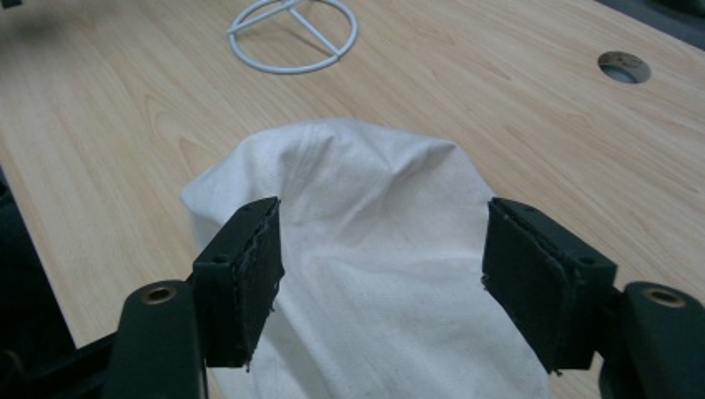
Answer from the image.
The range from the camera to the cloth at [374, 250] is 23.8 cm.
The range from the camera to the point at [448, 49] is 37.6 cm.
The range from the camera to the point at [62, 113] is 32.6 cm.
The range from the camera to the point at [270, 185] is 18.0 cm.
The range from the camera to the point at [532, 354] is 18.6 cm.
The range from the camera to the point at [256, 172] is 17.8 cm.
